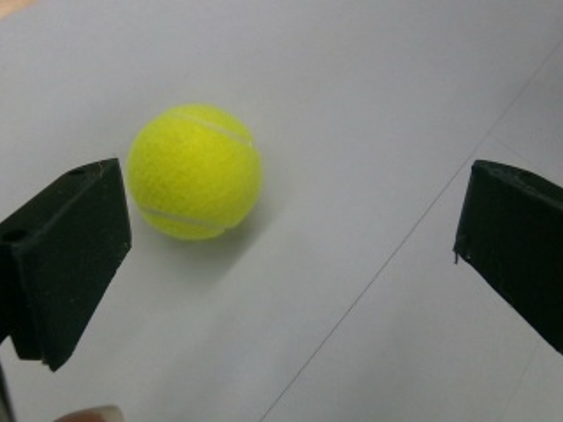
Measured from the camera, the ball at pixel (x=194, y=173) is 0.16 metres away.
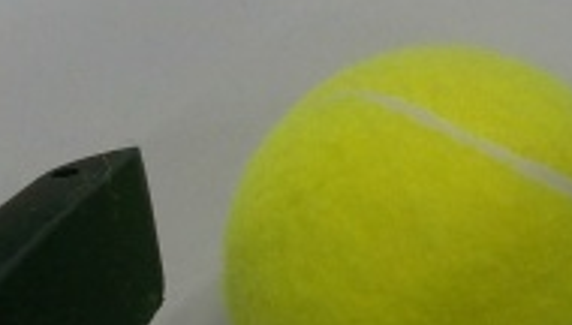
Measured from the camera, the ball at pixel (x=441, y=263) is 0.07 metres away.
